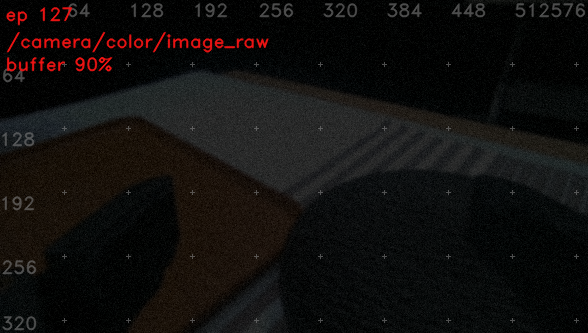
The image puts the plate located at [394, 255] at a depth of 20.7 cm.
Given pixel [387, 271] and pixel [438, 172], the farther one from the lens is pixel [438, 172].
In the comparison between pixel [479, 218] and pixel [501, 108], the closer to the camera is pixel [479, 218].
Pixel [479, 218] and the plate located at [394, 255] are 13.3 cm apart.
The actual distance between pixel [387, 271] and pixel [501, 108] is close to 162.6 cm.
